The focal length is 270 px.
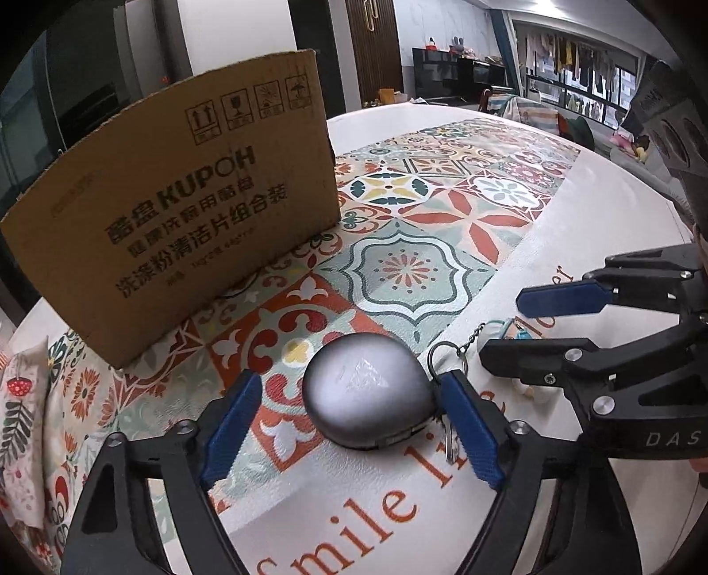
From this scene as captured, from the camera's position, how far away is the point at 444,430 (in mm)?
111

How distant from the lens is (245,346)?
0.158m

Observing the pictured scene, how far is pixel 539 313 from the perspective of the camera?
12.9cm

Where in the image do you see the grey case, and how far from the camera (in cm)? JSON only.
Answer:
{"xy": [367, 398], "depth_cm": 10.1}

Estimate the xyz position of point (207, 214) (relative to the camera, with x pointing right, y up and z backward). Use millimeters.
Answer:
(-89, 54, -147)

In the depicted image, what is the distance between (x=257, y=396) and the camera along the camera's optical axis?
0.103m

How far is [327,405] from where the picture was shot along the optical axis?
0.103m

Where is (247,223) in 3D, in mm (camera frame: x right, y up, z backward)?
(-71, 52, -170)

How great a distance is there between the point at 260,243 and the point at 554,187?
355mm

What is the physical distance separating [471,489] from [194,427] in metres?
0.112

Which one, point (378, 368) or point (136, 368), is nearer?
point (378, 368)

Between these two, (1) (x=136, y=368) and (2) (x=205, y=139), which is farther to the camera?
(1) (x=136, y=368)

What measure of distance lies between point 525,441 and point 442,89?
3.932m

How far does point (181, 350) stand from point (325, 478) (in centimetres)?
12.9

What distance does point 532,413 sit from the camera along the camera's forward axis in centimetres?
10.6

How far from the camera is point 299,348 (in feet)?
0.499

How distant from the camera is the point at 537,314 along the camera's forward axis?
0.428 ft

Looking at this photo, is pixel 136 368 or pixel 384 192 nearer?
pixel 136 368
